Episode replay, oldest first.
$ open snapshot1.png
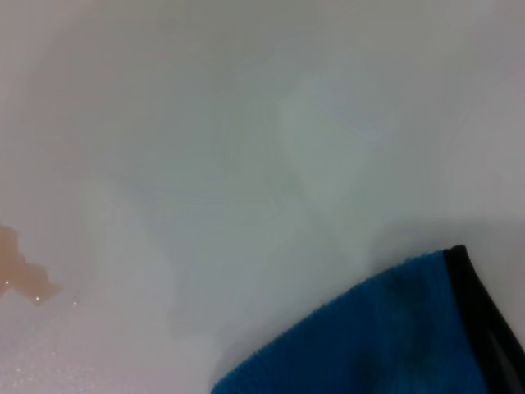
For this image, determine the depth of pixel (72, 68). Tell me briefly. Its depth is about 242 mm.
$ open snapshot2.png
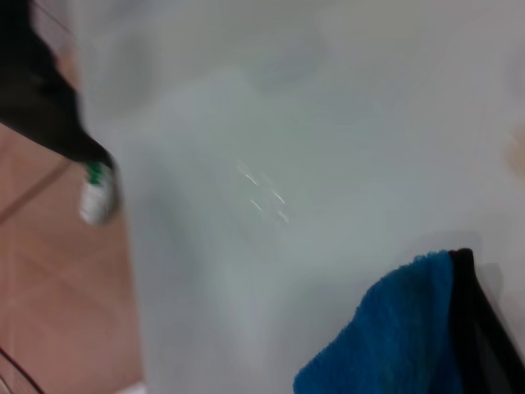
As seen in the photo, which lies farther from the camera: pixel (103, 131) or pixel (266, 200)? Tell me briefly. I think pixel (103, 131).
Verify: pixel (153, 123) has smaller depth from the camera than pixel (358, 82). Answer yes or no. no
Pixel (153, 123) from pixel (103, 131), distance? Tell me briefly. The distance is about 47 mm.
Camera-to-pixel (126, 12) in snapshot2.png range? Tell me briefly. Pixel (126, 12) in snapshot2.png sits about 390 mm away.
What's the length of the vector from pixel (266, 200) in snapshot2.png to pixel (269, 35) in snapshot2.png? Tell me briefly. ~108 mm
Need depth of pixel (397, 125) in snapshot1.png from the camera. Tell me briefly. That's 249 mm.
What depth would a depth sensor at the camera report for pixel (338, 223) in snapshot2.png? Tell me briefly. Its depth is about 255 mm.
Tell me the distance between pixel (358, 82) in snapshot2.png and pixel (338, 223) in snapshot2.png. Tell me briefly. I get 80 mm.
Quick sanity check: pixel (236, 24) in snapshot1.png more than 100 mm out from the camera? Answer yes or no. yes
